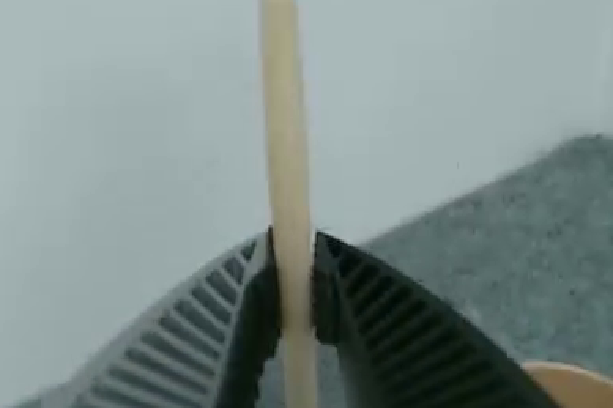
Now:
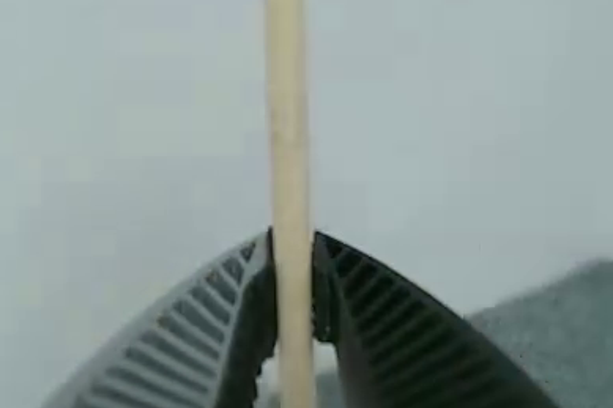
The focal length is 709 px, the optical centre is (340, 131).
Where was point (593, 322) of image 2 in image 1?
[574, 197]
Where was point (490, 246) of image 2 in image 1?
[471, 132]
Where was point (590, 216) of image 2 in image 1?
[571, 95]
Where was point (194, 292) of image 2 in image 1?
on the gripper
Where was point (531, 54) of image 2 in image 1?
out of view
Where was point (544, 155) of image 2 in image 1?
[521, 38]
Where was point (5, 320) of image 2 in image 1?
out of view
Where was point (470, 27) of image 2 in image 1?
out of view
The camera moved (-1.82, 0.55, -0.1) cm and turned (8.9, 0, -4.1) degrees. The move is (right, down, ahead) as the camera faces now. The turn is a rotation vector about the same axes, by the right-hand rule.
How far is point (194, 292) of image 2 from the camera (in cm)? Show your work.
Match in image 1: it moves with the camera, so can't triangulate
Depth ≈ 10.8 cm
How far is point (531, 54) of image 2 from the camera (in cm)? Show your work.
Match in image 1: out of view, so can't triangulate
Depth ≈ 53.9 cm
